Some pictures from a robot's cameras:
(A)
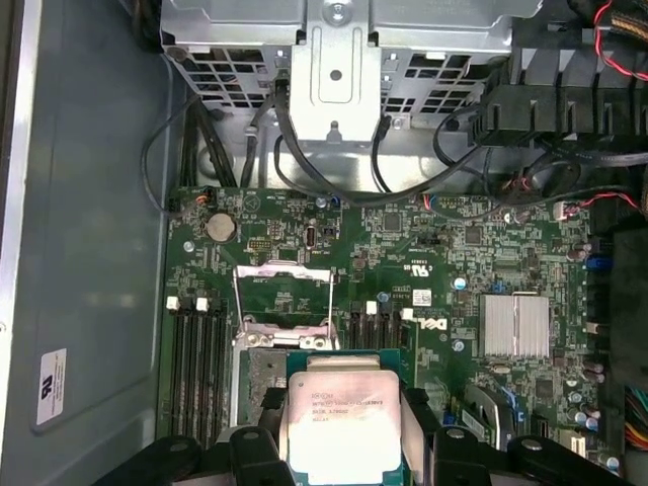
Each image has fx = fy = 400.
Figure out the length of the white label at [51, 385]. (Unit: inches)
1.2
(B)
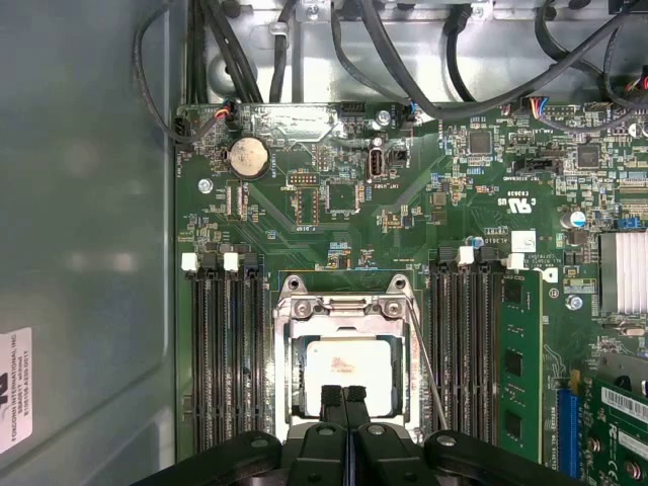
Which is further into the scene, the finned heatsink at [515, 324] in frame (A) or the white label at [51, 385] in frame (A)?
finned heatsink
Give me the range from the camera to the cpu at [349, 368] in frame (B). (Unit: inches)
8.0
